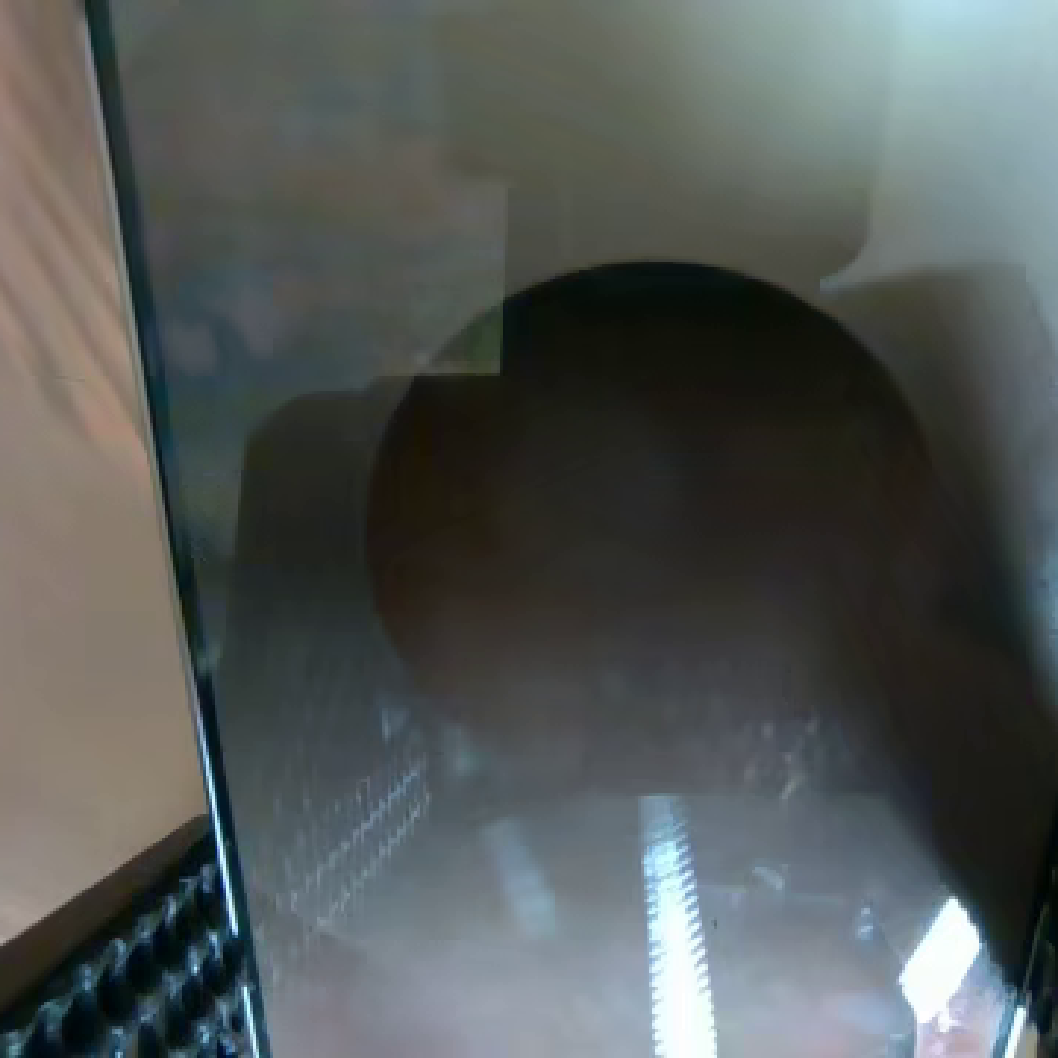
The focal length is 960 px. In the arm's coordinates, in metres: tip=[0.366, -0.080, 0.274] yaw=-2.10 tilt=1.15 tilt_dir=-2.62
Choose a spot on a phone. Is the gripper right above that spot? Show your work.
Phone: at (665, 298)
Where the gripper would land: (648, 868)
Offset right in the picture ≈ 0.028 m
Offset up in the picture ≈ 0.047 m
Picture right, in the arm's axes = (cos(yaw), sin(yaw)) = (cos(-2.10), sin(-2.10)) = (-0.505, -0.863)
Picture up, in the arm's axes = (-sin(yaw), cos(yaw)) = (0.863, -0.505)
Move = offset right * picture right + offset up * picture up = 0.028 * (-0.505, -0.863) + 0.047 * (0.863, -0.505) = (0.026, -0.048) m
Target = tip + move = (0.366, -0.080) + (0.026, -0.048) = (0.392, -0.128) m
Distance to move = sqrt(0.026^2 + (-0.048)^2) = 0.055 m
Lined up (within 0.02 m)? 0.055 >= 0.02, so no
